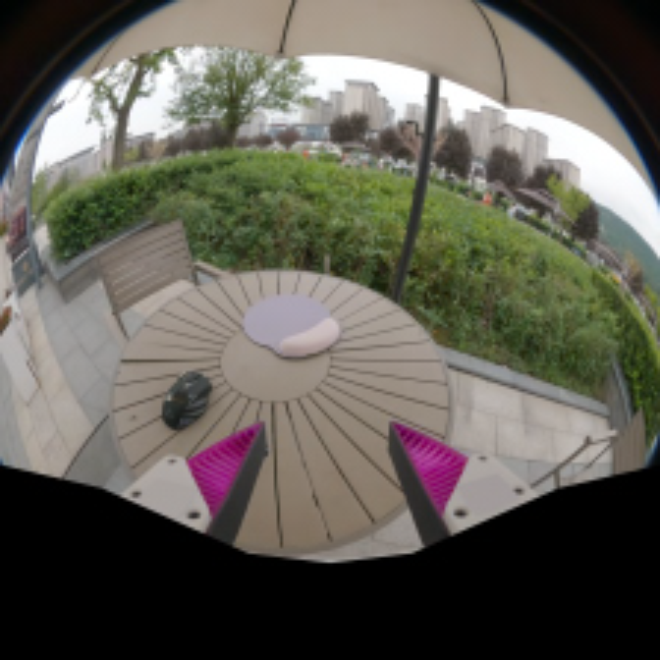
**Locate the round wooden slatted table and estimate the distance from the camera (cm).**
<369, 369>, 55.0 centimeters

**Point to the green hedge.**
<355, 213>

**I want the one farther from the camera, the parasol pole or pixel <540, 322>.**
pixel <540, 322>

